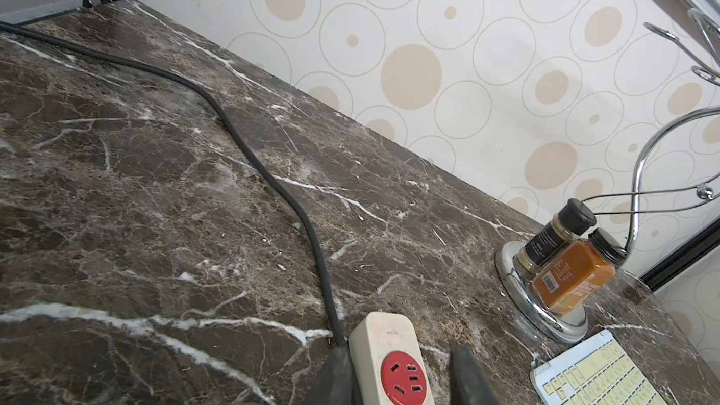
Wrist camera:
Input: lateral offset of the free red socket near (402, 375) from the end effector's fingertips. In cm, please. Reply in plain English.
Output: 0.4 centimeters to the right or so.
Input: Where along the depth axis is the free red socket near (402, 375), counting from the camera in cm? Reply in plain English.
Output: It's 24.0 centimeters away.
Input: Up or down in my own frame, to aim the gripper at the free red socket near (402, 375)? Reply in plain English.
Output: The gripper should go down.
